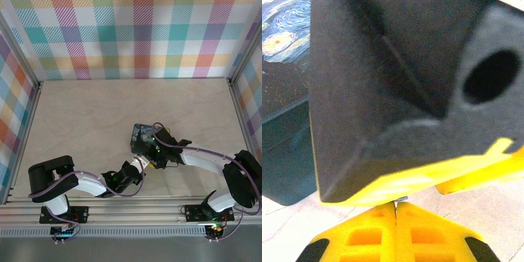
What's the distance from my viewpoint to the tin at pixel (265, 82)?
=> 108 millimetres
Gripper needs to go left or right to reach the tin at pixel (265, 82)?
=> left
